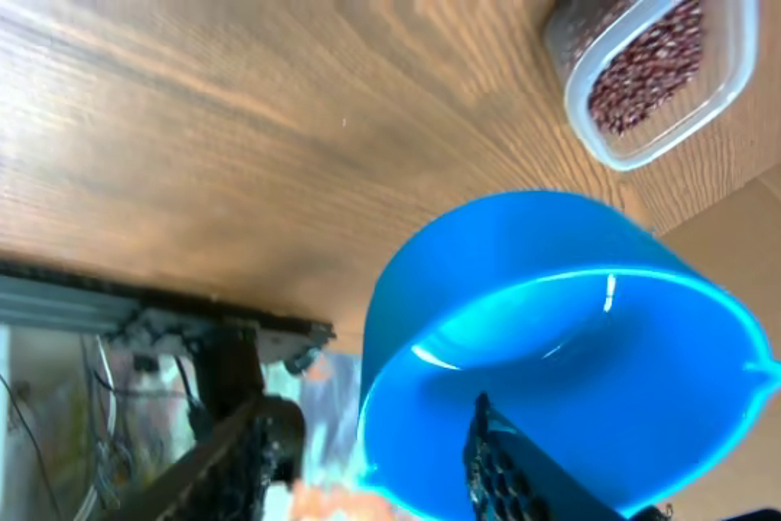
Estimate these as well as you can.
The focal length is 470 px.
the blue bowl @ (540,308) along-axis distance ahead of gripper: 4.8 cm
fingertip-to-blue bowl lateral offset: 4.9 cm to the right
